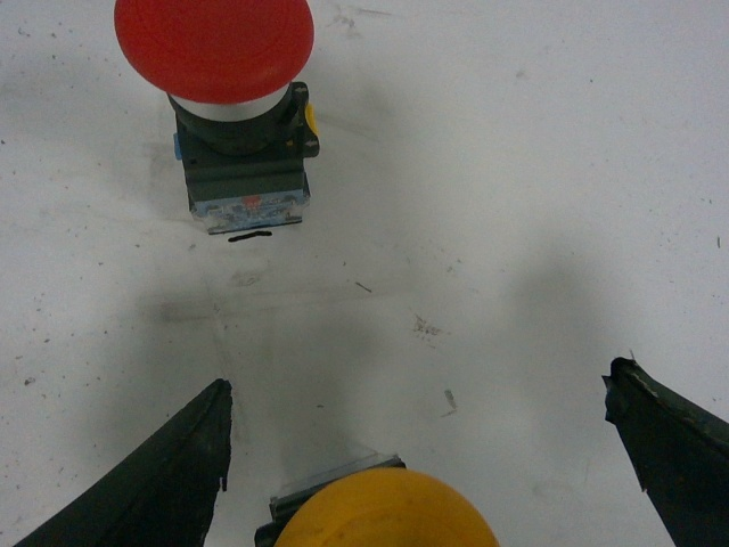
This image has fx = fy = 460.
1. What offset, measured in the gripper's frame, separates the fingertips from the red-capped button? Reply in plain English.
Roughly 3.6cm left, 6.4cm up and 2.4cm forward.
